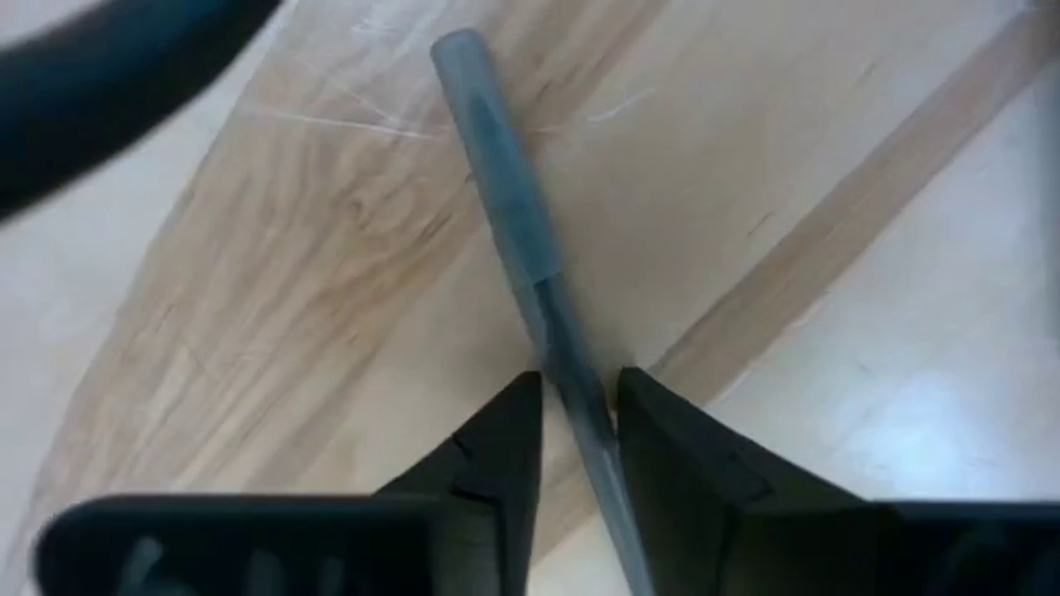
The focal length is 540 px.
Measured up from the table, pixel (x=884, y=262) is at 0.0in.
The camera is 3.3in above the table.
